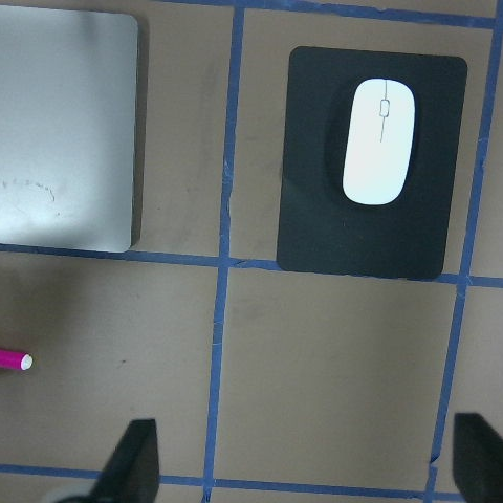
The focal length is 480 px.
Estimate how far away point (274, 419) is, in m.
0.51
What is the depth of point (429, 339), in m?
0.49
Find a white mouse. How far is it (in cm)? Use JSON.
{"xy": [384, 104], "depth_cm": 43.4}
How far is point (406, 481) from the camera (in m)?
0.52
